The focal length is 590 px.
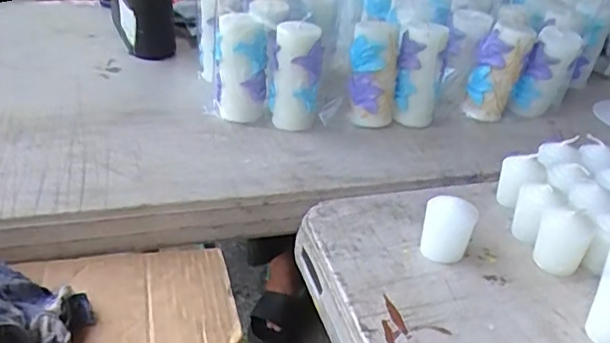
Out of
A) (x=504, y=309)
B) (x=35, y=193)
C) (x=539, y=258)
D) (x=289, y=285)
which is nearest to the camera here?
(x=504, y=309)

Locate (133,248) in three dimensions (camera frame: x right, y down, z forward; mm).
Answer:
(-153, 69, 526)

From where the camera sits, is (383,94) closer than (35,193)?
No

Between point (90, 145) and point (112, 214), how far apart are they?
11.3 cm

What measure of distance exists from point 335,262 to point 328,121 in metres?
0.228

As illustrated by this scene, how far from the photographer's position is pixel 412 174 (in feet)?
1.922

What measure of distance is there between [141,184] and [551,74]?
462mm

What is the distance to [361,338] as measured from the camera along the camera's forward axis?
1.309 ft

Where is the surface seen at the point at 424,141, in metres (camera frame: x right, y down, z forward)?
(0.128, -0.032, 0.630)

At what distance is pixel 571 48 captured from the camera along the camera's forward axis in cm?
65.9

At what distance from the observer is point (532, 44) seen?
2.145ft

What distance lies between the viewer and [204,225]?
53.2cm

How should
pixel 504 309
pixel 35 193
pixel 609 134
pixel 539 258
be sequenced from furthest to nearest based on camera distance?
pixel 609 134
pixel 35 193
pixel 539 258
pixel 504 309

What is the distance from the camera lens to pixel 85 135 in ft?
1.996

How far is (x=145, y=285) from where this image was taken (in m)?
0.477

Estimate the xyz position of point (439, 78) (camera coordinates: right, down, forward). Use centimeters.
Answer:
(15.4, -10.6, 67.4)

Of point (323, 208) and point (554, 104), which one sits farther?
point (554, 104)

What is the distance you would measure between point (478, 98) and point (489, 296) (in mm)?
318

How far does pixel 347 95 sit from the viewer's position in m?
0.649

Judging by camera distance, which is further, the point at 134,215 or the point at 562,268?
the point at 134,215

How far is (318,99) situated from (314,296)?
243mm

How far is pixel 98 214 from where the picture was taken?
509 mm

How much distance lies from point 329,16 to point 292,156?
0.150 metres
